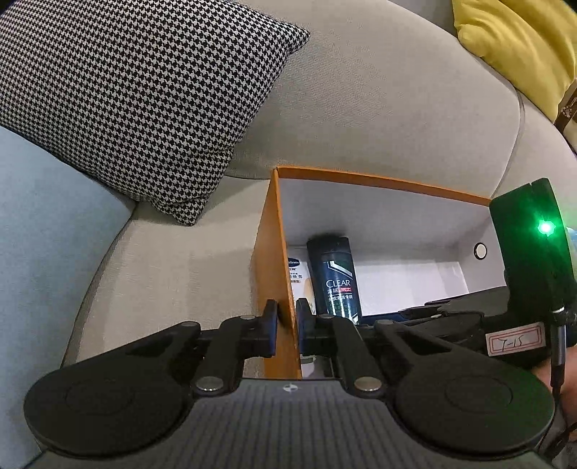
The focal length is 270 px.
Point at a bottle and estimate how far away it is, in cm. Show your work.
Pixel: (335, 274)
Opposite edges: (312, 283), (355, 276)
Span in pixels = √((355 - 312)² + (283 - 276)²) = 44 px
Actual span ≈ 4.1 cm
Distance = focal length · actual span / span in pixels = 270 · 4.1 / 44 = 25.2 cm
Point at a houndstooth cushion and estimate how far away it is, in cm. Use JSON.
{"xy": [137, 94], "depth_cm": 18.3}
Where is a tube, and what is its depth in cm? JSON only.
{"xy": [298, 271], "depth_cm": 25.2}
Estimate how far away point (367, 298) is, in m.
0.270
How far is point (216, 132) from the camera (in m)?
0.229
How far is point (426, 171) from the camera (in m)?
0.379
